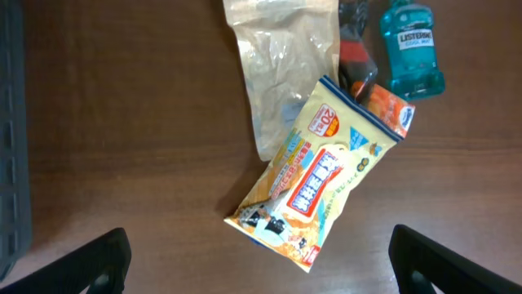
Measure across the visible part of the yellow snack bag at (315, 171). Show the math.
True size ≈ 21.4 cm
Opposite edges: (264, 245), (362, 107)
Size in pixels = √((362 − 264)² + (245 − 107)²) = 169 px
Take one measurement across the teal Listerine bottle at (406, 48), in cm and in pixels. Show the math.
True size ≈ 6.5 cm
Opposite edges: (388, 51), (433, 45)
Size in pixels = √((433 − 388)² + (51 − 45)²) = 45 px
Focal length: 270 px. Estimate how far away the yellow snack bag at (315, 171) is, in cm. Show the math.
Distance from the camera = focal length × true size ÷ size in pixels = 270 × 21.4 ÷ 169 = 34.2 cm
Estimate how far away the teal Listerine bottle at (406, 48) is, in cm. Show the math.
Distance from the camera = focal length × true size ÷ size in pixels = 270 × 6.5 ÷ 45 = 39.0 cm
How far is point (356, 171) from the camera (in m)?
0.341
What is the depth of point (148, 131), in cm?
33.8
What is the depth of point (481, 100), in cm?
44.2
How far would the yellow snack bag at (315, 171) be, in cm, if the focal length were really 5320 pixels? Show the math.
Distance from the camera = focal length × true size ÷ size in pixels = 5320 × 21.4 ÷ 169 = 673.7 cm
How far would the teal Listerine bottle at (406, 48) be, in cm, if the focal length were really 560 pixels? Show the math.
Distance from the camera = focal length × true size ÷ size in pixels = 560 × 6.5 ÷ 45 = 80.9 cm
